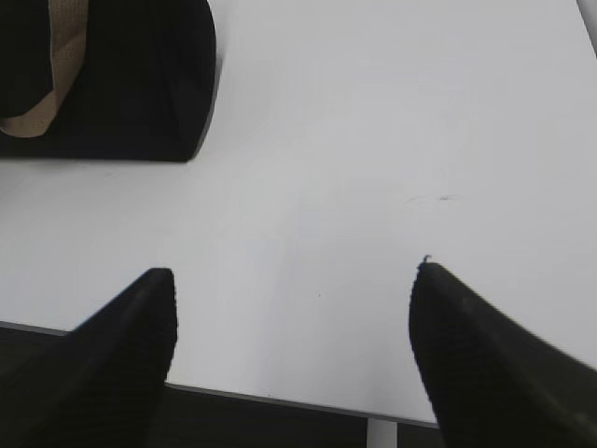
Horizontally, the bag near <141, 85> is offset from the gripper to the left.
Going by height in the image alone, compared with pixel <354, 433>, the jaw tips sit higher.
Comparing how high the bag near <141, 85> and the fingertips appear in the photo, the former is higher.
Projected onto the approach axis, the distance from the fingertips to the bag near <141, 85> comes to 27 cm.
